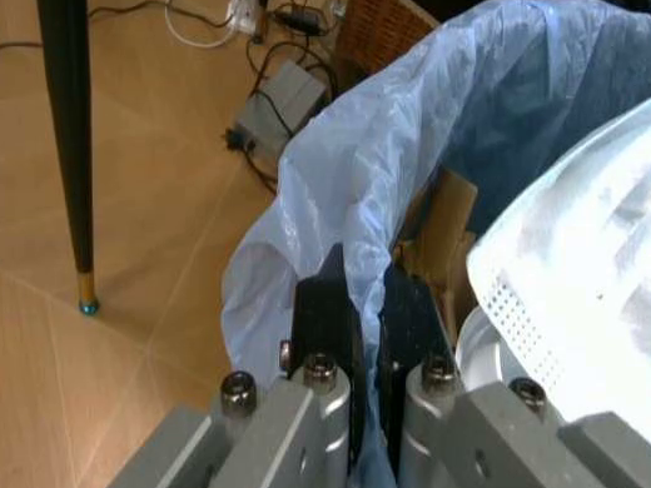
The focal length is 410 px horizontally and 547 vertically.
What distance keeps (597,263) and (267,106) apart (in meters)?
0.95

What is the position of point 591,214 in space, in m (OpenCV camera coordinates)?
(0.073, -0.006, 0.112)

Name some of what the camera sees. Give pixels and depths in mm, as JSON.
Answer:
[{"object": "crinkled light-blue bag", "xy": [426, 154], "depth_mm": 141}]

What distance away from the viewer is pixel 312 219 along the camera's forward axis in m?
0.14

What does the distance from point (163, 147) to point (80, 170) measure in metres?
0.41

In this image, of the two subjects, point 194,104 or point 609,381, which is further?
point 194,104

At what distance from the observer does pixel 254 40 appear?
1177 millimetres

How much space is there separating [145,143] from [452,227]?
2.986ft

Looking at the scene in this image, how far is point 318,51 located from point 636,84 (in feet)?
3.76

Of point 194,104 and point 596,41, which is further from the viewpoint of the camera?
point 194,104

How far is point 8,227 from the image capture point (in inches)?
29.88

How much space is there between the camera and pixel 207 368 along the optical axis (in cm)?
73.2

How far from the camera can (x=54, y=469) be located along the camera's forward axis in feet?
1.99

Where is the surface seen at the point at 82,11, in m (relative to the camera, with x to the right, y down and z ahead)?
(-0.254, -0.181, 0.429)

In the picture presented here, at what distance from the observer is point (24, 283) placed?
72.0 cm

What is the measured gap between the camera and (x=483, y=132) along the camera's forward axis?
162 mm

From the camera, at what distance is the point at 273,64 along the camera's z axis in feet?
3.77

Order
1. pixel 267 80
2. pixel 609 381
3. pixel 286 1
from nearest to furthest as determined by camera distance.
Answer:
pixel 609 381, pixel 267 80, pixel 286 1
